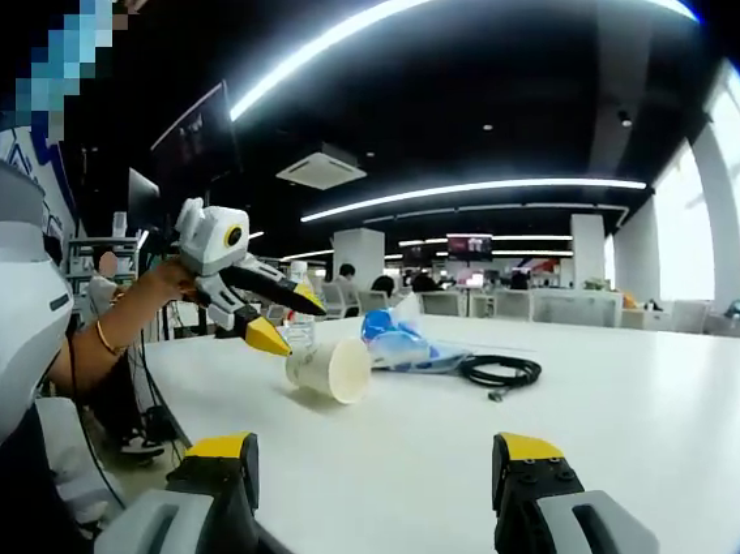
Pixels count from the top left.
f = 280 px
Along its longest axis, how long is the white paper cup? Tell me briefly. Answer: I make the white paper cup about 104 millimeters.
Looking at the white paper cup, how wide is it? Tell me briefly. Answer: Close to 57 millimeters.
Depth of the white paper cup from the viewer? Tell me briefly. Answer: Looks like 293 millimeters.
